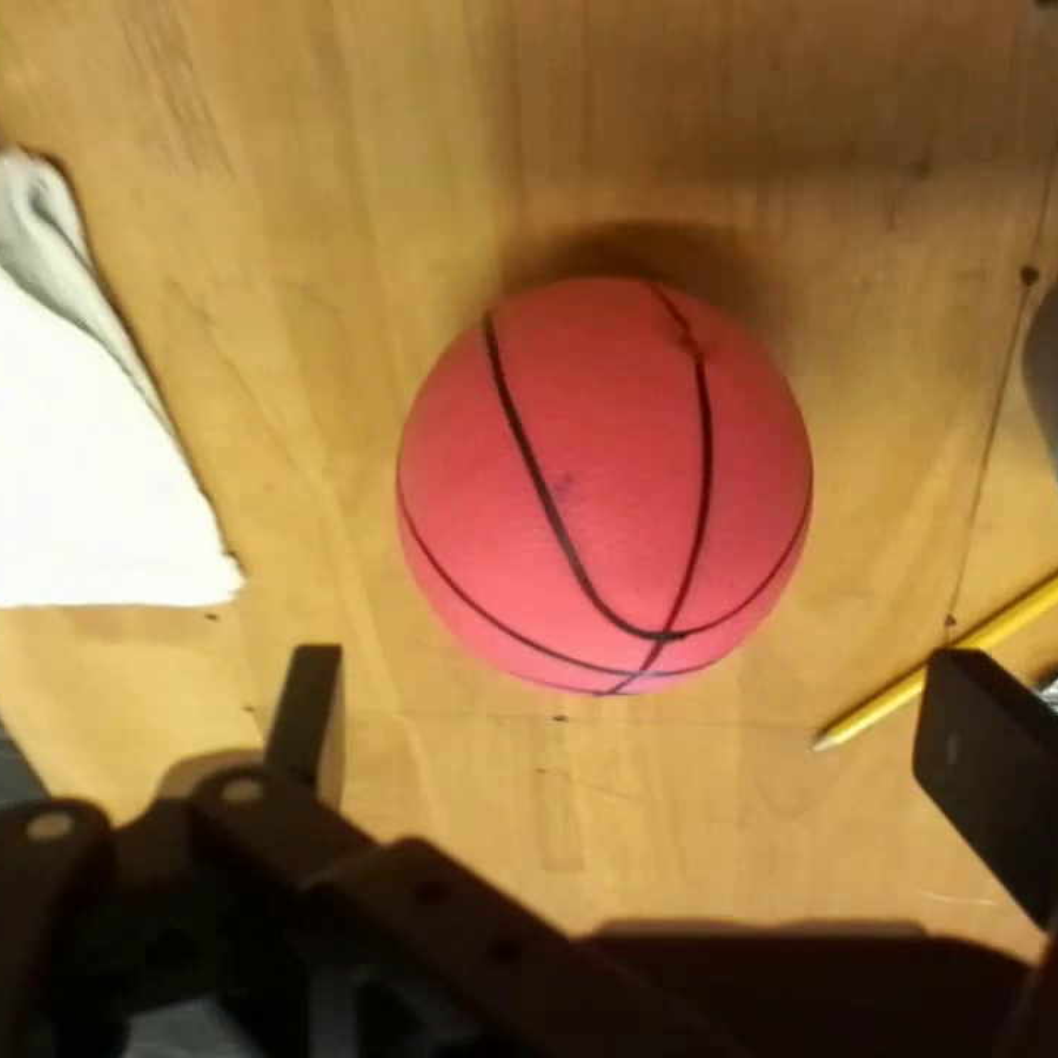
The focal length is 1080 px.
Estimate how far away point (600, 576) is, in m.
0.254
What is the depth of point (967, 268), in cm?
30.8
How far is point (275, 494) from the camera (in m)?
0.413
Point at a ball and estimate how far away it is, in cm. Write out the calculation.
Pixel: (607, 457)
Edges: (604, 278), (604, 694)
Apparent span = 694 - 278 = 416 px
Actual span: about 10.5 cm
Distance from the camera = focal length * actual span / apparent span = 1080 * 10.5 / 416 = 27.3 cm
